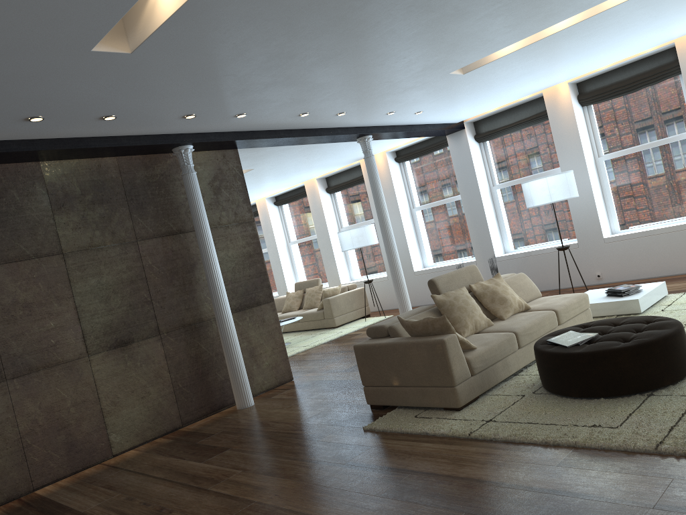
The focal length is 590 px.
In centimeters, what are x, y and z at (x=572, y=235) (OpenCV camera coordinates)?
(362, -34, 937)

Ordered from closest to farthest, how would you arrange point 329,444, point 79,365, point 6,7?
point 6,7 → point 329,444 → point 79,365

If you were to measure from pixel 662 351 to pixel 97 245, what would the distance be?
5.01 m

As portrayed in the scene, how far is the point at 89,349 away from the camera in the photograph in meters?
5.68

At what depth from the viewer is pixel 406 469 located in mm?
3702

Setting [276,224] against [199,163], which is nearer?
[199,163]

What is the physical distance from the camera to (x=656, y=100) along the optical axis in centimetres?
823

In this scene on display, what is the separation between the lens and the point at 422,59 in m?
5.64

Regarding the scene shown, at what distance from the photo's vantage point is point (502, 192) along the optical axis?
10.1 meters

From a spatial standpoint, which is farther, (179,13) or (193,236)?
(193,236)

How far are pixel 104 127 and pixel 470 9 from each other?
3.32 m

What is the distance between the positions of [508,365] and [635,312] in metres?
2.12

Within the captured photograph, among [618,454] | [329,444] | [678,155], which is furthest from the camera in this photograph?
[678,155]

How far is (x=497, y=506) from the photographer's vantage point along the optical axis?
297cm

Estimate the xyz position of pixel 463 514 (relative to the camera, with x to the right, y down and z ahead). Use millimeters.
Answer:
(604, 1284, 2969)

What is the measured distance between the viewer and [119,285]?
5.98m

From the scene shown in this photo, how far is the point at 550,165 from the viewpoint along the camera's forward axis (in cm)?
945

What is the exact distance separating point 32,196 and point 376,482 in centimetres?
413

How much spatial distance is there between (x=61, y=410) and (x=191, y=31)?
3654 millimetres

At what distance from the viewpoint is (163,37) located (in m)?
3.77

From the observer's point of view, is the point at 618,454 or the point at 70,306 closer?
the point at 618,454

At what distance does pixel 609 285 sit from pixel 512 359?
4.29m

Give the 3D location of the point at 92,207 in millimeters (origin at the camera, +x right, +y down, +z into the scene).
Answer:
(-2494, -496, 5906)
